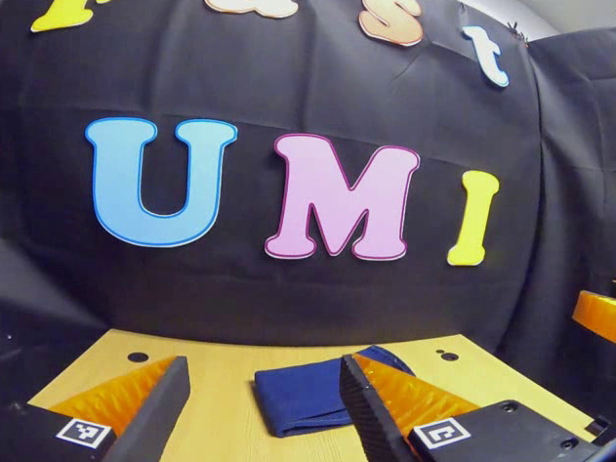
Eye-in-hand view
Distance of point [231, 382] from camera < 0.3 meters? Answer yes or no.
No.
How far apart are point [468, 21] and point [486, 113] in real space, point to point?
About 381 millimeters.
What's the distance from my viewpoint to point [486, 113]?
About 780 millimeters.
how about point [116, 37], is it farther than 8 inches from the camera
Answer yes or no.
Yes.
